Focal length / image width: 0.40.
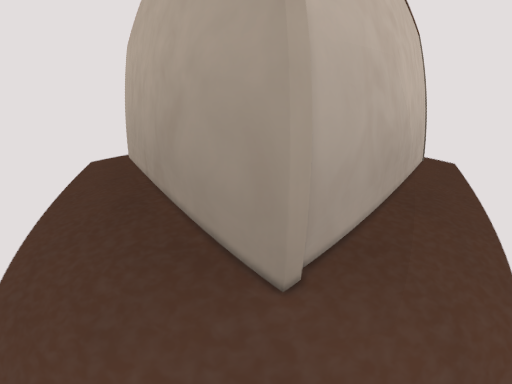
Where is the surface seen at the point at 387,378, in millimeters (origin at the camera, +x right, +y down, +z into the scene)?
(242, 344, 201)

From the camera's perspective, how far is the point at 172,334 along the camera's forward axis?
1.104 ft

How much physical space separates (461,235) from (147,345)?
4.046 ft

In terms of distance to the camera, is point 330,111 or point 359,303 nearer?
point 359,303

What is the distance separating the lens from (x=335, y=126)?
1.668ft

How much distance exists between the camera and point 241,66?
41.4 cm

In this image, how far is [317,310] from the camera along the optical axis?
1.332ft

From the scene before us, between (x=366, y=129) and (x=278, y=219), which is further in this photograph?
(x=366, y=129)

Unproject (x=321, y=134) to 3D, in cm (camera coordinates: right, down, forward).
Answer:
(16.3, -14.3, 47.2)

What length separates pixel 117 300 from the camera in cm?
40.0

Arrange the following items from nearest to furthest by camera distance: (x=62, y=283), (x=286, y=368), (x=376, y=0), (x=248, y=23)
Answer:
(x=286, y=368), (x=248, y=23), (x=62, y=283), (x=376, y=0)

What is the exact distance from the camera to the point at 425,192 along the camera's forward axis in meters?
1.18

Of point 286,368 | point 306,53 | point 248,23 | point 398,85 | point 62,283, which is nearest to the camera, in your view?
point 286,368

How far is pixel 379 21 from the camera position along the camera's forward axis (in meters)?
0.66

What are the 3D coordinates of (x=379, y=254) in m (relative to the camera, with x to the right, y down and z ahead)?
(0.425, 0.215, 0.585)

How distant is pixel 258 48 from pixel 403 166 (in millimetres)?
1577

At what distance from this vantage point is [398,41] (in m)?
0.94

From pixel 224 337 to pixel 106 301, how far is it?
0.34 metres

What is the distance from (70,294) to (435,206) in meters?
1.78

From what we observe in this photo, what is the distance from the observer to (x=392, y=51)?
0.83 m

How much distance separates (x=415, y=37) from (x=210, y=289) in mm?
3830

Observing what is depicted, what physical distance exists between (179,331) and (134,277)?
256 millimetres

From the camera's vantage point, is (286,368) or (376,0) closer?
(286,368)
